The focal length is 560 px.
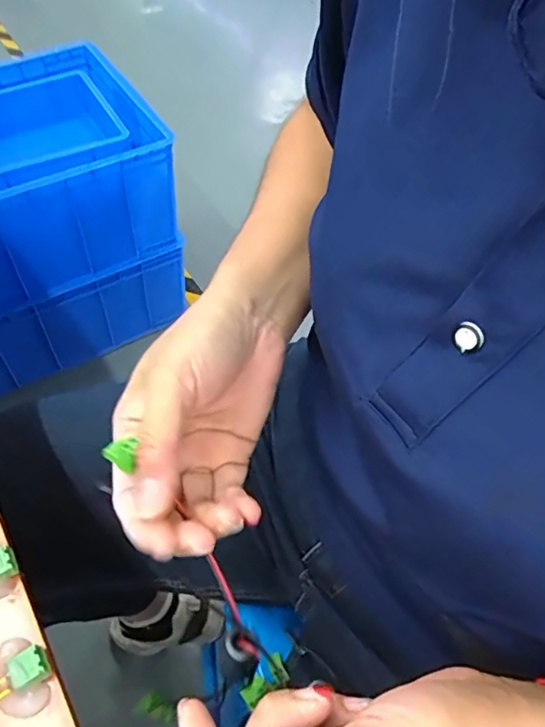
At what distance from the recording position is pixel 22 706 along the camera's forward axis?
0.658 ft

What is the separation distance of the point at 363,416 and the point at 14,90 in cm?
113.1

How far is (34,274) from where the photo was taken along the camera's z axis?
979 millimetres

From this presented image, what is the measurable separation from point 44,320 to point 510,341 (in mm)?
1024

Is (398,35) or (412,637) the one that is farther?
(412,637)

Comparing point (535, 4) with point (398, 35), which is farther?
point (398, 35)

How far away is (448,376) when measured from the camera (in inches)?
8.43

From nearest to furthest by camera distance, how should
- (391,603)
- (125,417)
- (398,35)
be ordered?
(398,35)
(125,417)
(391,603)

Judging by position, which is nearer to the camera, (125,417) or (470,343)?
(470,343)

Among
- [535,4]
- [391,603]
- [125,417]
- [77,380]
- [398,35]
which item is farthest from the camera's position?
[77,380]

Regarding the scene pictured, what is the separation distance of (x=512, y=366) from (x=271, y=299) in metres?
0.15

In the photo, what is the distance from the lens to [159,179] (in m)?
1.00

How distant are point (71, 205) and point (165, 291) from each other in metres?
0.32

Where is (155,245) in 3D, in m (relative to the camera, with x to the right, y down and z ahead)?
(-0.229, -0.230, 1.089)

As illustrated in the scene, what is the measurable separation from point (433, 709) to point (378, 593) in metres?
0.12

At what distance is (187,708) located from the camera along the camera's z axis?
0.21m

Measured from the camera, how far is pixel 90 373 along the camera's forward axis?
124.5 centimetres

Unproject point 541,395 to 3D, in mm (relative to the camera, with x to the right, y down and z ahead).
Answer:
(90, 11, 192)

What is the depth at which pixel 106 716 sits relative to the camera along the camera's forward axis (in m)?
0.78

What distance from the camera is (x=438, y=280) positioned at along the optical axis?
0.703 feet

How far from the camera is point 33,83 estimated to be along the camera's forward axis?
1.09 meters

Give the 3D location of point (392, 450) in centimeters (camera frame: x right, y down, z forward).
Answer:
(5.1, 3.7, 23.8)

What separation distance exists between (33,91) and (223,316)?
105.2cm
